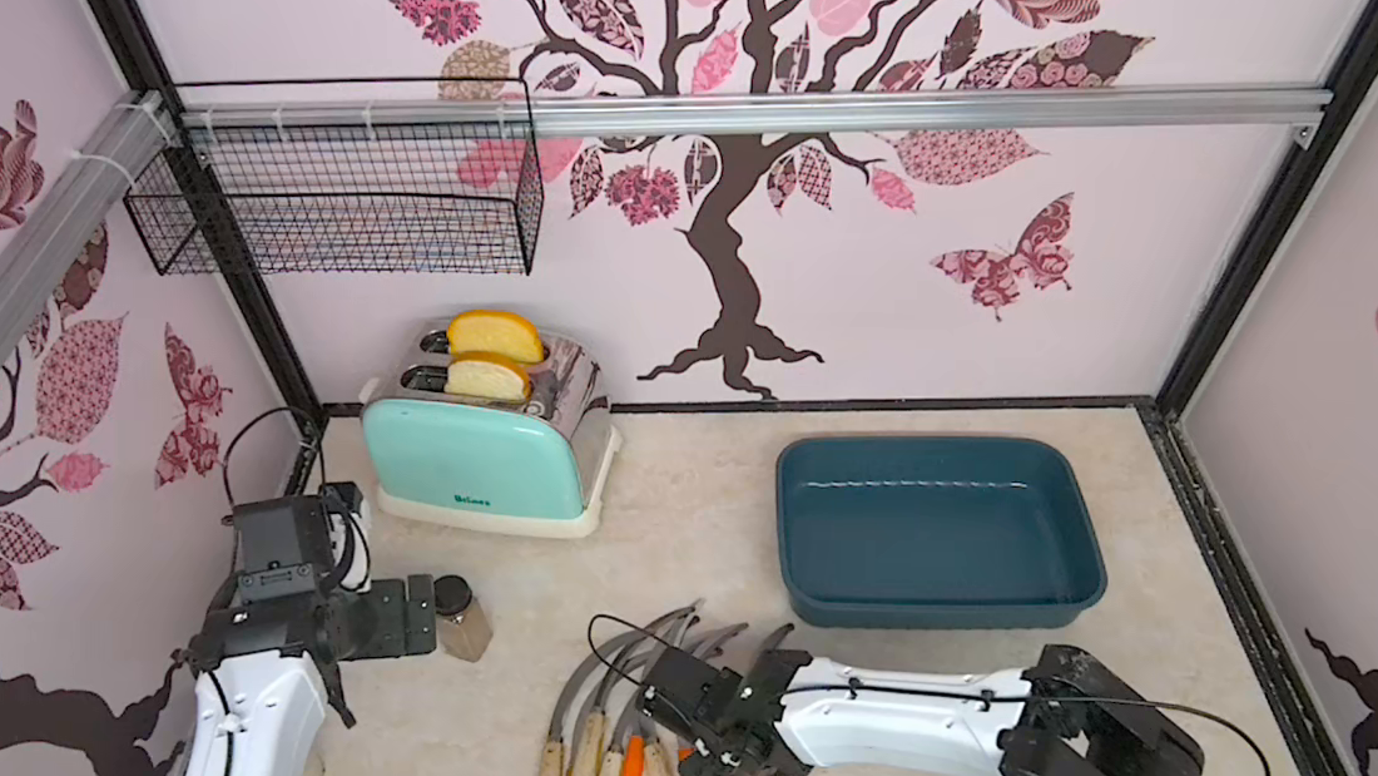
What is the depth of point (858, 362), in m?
1.244
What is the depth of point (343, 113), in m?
0.925
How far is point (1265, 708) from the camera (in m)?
0.957
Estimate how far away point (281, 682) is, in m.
0.533
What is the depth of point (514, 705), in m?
0.969
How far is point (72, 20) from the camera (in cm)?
82.4
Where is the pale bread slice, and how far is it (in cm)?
(471, 376), 100.4 cm
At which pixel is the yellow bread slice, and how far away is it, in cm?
(497, 334), 102.7 cm
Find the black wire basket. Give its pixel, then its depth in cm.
(222, 202), 99.4 cm
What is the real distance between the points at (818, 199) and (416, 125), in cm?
44.9
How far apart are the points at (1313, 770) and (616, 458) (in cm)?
83.6
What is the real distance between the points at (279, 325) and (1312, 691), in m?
1.301
